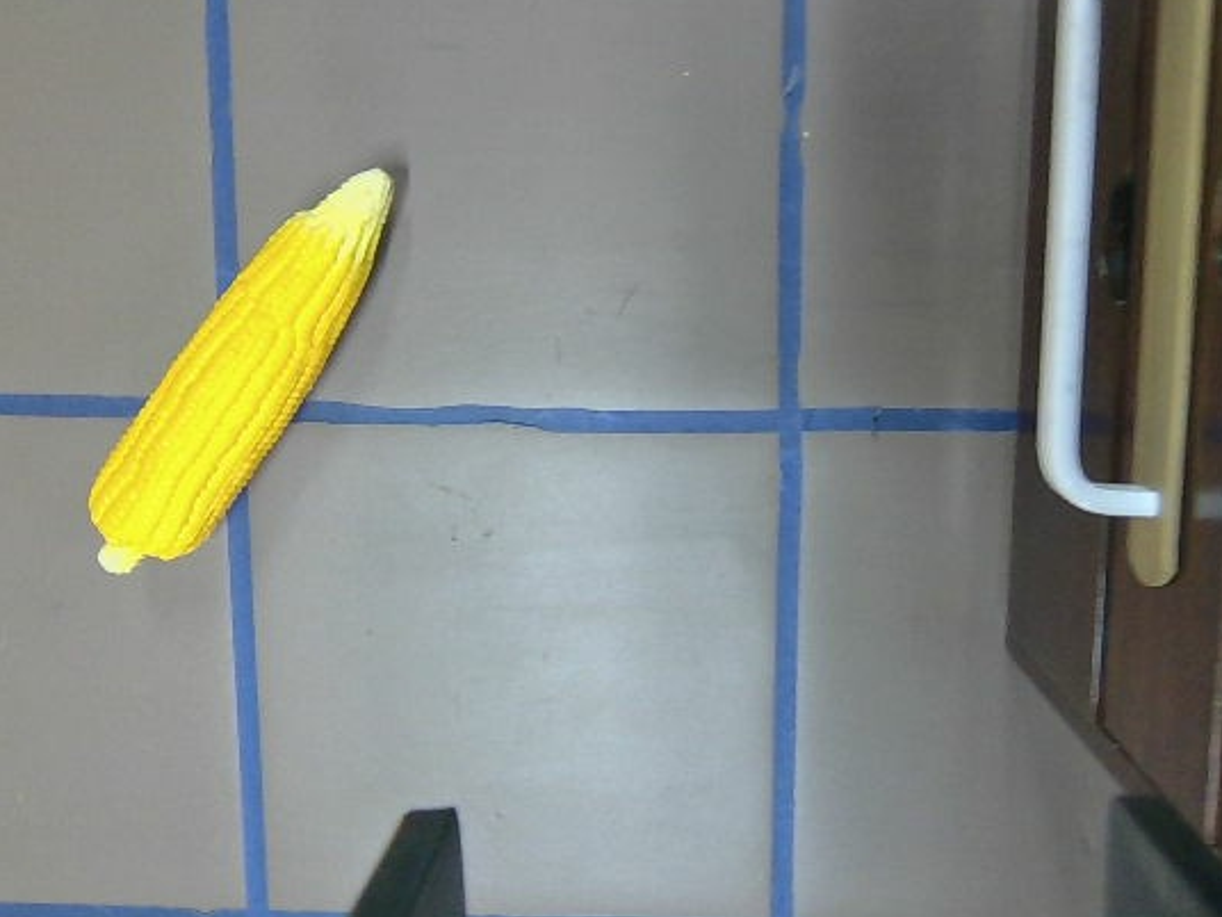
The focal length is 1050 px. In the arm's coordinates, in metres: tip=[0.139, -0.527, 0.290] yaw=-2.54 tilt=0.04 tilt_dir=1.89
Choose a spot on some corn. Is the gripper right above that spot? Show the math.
Corn: pixel (245, 372)
Going straight down, the gripper lands at: (730, 481)
Error right in the image: about -0.192 m
Error up in the image: about 0.053 m
Image right, in the arm's axes = (cos(yaw), sin(yaw)) = (cos(-2.54), sin(-2.54)) = (-0.824, -0.566)
Image up, in the arm's axes = (-sin(yaw), cos(yaw)) = (0.566, -0.824)
Move = error right * image right + error up * image up = -0.192 * (-0.824, -0.566) + 0.053 * (0.566, -0.824) = (0.188, 0.065) m
Target = tip + move = (0.139, -0.527) + (0.188, 0.065) = (0.327, -0.462) m
Length of the move = sqrt(0.188^2 + 0.065^2) = 0.199 m
Lined up (within 0.02 m)? 0.199 >= 0.02, so no
